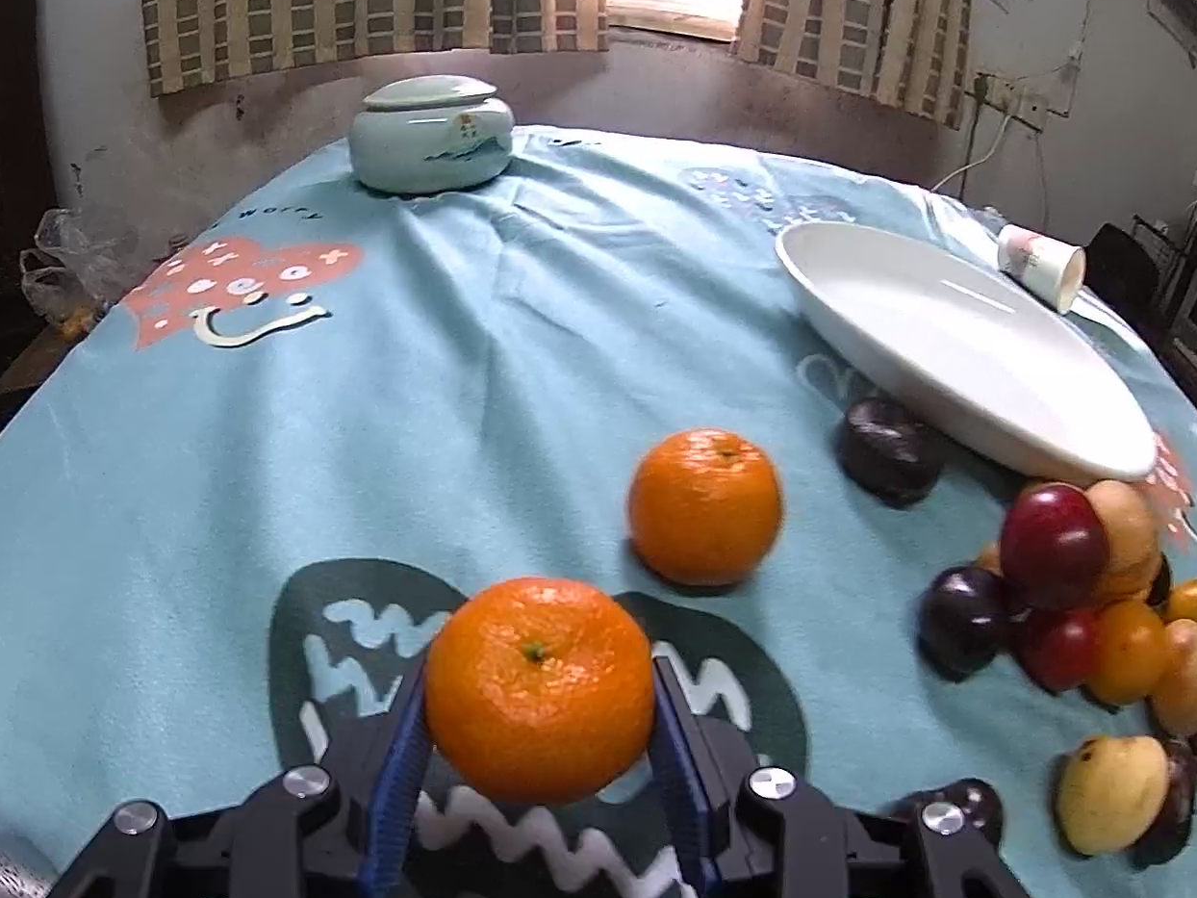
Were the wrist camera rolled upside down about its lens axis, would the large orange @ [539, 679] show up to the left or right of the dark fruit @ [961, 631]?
Right.
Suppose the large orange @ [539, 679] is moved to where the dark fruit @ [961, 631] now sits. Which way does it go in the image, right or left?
Right.
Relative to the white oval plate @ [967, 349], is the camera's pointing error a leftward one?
Yes.
